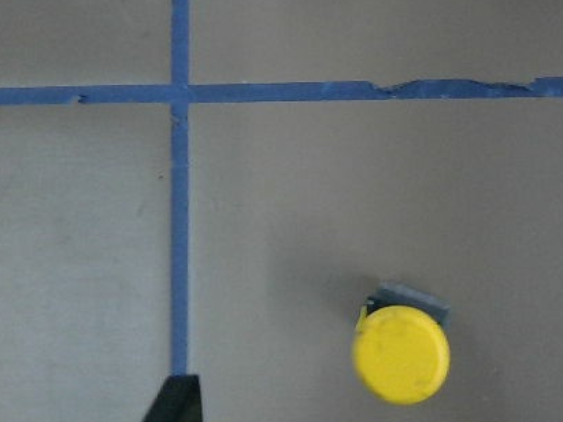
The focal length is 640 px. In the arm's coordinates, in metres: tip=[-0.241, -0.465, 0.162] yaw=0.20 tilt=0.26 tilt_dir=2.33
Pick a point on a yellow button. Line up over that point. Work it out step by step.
Yellow button: pixel (400, 345)
Going straight down, the gripper lands at: (410, 319)
Offset right in the picture ≈ -0.004 m
Offset up in the picture ≈ -0.010 m
Picture right, in the arm's axes = (cos(yaw), sin(yaw)) = (cos(0.20), sin(0.20)) = (0.980, 0.199)
Picture up, in the arm's axes = (-sin(yaw), cos(yaw)) = (-0.199, 0.980)
Move = offset right * picture right + offset up * picture up = -0.004 * (0.980, 0.199) + (-0.010) * (-0.199, 0.980) = (-0.002, -0.011) m
New position = tip + move = (-0.241, -0.465) + (-0.002, -0.011) = (-0.243, -0.476) m
Distance to move = sqrt((-0.002)^2 + (-0.011)^2) = 0.011 m
Already lined up (within 0.02 m)? 0.011 < 0.02, so yes
